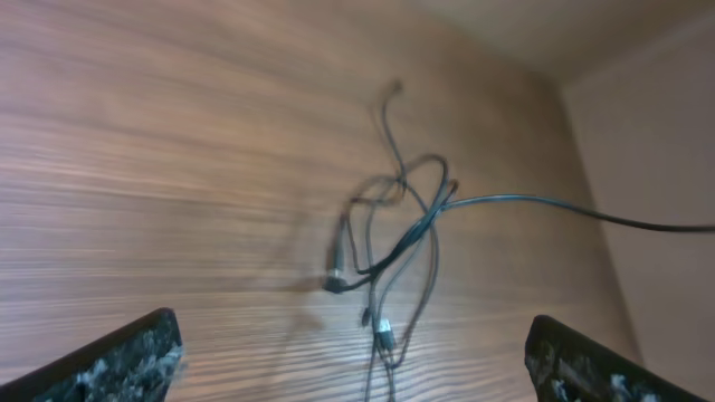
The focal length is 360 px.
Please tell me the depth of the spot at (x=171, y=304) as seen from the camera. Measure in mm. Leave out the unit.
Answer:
274
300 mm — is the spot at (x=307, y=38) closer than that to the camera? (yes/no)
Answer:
no
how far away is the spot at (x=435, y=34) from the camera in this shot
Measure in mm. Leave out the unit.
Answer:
607
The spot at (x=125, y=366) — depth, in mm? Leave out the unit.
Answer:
73
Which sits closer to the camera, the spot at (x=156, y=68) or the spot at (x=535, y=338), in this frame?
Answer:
spot at (x=535, y=338)
